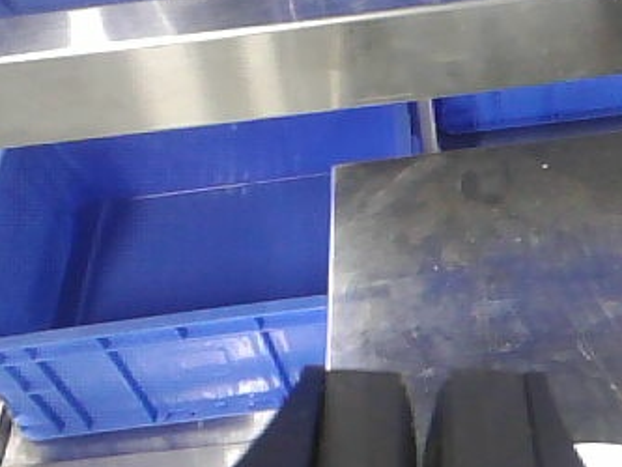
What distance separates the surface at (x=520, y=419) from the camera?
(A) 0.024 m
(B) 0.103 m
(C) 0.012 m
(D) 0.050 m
B
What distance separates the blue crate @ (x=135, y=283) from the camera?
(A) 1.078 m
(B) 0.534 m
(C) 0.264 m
A
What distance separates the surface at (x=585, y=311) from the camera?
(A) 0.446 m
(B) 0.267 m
A
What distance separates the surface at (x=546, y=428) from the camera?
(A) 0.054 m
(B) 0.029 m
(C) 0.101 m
C
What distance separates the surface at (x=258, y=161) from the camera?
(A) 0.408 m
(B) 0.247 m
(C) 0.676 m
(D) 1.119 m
D
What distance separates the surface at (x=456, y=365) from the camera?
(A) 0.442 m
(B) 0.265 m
A
